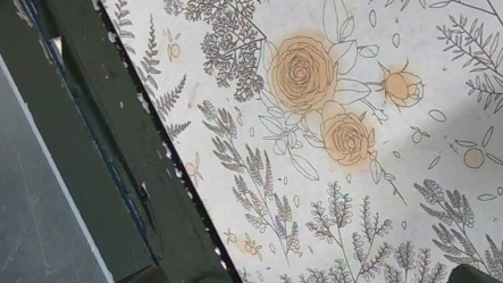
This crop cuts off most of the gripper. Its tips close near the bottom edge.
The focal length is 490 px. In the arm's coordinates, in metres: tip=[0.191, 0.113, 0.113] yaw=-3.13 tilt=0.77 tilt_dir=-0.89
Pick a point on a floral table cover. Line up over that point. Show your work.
Floral table cover: pixel (444, 101)
Where the gripper would land: (427, 196)
Gap right in the image ≈ 0.006 m
Gap up in the image ≈ 0.045 m
Image right, in the arm's axes = (cos(yaw), sin(yaw)) = (cos(-3.13), sin(-3.13)) = (-1.000, -0.012)
Image up, in the arm's axes = (-sin(yaw), cos(yaw)) = (0.012, -1.000)
Move = gap right × image right + gap up × image up = 0.006 × (-1.000, -0.012) + 0.045 × (0.012, -1.000) = (-0.005, -0.045) m
Target = tip + move = (0.191, 0.113) + (-0.005, -0.045) = (0.186, 0.068) m
Distance to move = √((-0.005)² + (-0.045)²) = 0.045 m
Lined up before the move (within 0.02 m)? 0.045 ≥ 0.02, so no
